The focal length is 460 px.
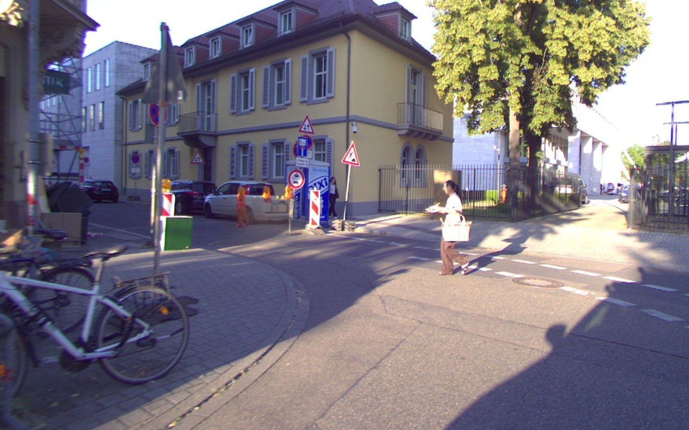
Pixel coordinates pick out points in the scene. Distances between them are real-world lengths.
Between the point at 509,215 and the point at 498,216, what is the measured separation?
557mm

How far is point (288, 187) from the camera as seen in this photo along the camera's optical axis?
1635 cm

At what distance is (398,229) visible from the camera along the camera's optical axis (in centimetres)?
1481

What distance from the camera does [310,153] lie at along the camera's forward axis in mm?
18622

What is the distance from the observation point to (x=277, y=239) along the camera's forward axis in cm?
1235

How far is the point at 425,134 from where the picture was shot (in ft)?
78.6

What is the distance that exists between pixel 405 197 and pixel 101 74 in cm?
3189

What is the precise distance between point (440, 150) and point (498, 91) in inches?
273

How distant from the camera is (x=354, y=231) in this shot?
579 inches

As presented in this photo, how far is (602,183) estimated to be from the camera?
68.4m

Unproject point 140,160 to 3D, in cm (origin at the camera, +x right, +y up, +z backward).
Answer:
(-1502, 392, -3492)

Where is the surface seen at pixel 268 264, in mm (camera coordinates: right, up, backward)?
(-1344, -838, -8372)

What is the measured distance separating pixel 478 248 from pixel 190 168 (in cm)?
2262

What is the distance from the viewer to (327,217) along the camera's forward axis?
16.4 m

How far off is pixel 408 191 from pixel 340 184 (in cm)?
298

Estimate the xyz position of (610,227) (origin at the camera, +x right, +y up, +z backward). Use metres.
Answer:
(8.78, -0.42, -14.65)

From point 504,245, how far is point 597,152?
67.4 metres

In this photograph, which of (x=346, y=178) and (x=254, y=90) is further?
(x=254, y=90)

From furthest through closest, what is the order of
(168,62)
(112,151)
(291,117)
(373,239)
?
(112,151) → (291,117) → (373,239) → (168,62)

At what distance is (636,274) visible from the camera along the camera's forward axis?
790 centimetres

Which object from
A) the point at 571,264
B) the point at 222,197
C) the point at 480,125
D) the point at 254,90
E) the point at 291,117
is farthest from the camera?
the point at 254,90

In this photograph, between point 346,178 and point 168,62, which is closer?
point 168,62

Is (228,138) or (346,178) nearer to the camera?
(346,178)
